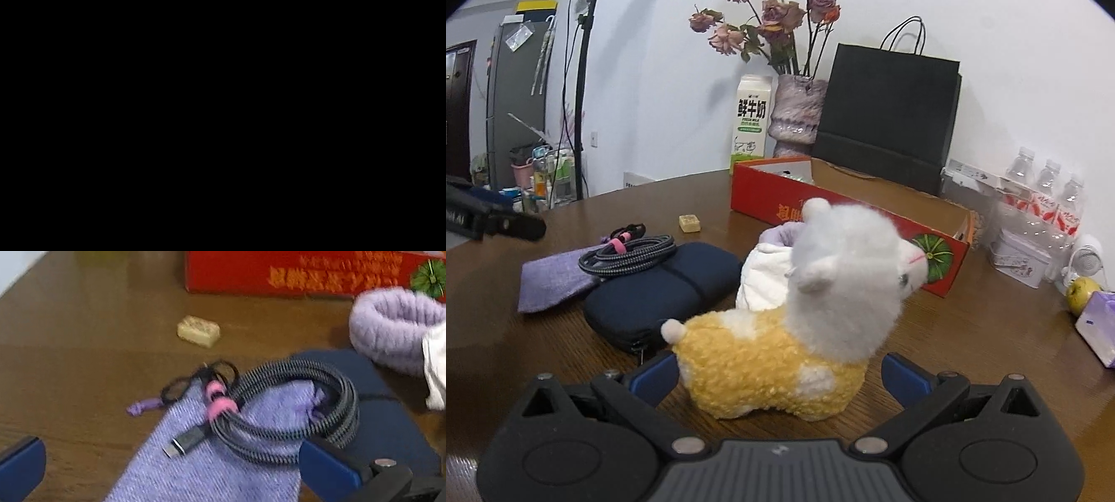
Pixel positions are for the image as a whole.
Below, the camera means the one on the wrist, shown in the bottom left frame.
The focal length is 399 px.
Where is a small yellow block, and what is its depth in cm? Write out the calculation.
Pixel: (199, 329)
Edges: (177, 325), (220, 338)
Size in pixels = sqrt((220 - 177)**2 + (338 - 325)**2) = 45 px
Actual size ~ 3.9 cm
Depth = focal length * actual size / size in pixels = 399 * 3.9 / 45 = 34.6 cm
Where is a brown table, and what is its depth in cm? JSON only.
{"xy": [47, 327], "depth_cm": 36.7}
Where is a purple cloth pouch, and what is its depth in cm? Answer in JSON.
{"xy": [202, 476], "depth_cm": 21.4}
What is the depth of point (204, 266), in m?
0.41
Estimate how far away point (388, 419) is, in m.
0.21
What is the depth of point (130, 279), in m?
0.46
